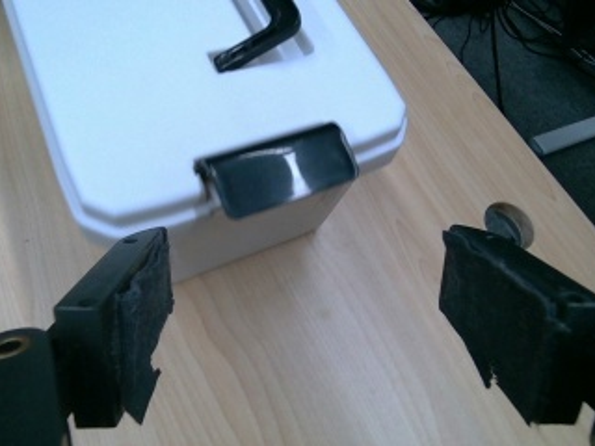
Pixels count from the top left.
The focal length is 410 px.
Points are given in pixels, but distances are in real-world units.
Judging from the image, how far is the spot at pixel [430, 95] from the spot at pixel [23, 201]? Answer: 39.7 cm
Give a pixel on the lid, and its distance along the optical axis in centimetres. (Use missing if it's out of view.) Answer: [145, 91], 19.8 cm
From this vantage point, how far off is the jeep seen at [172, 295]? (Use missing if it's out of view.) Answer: missing
What's the depth to the spot at pixel [441, 329]? Answer: 33.1 cm
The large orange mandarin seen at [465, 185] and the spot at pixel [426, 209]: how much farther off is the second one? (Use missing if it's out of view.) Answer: missing
